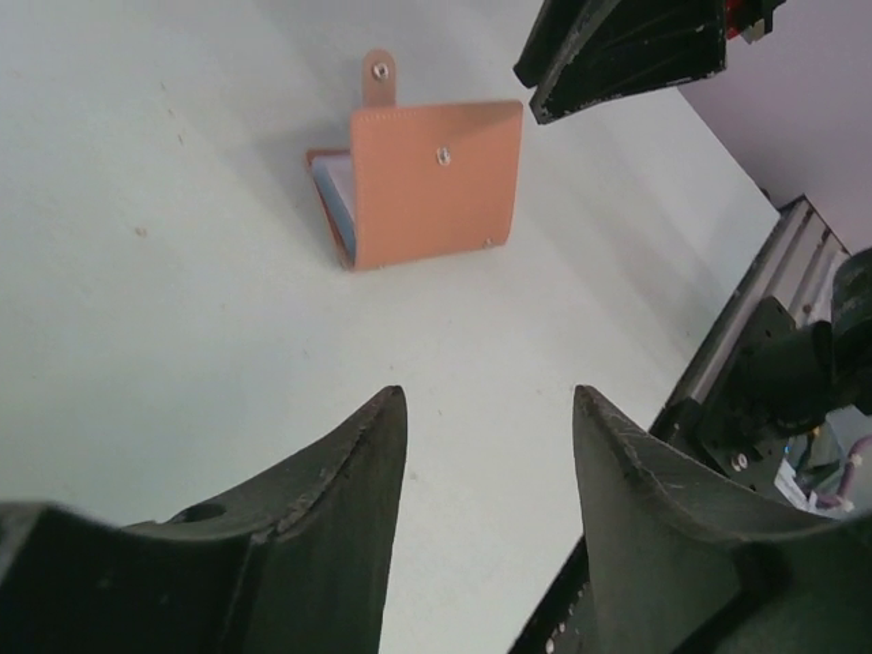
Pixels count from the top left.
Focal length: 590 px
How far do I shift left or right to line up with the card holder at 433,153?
left: 28 millimetres
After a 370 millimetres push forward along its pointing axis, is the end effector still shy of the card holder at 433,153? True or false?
false
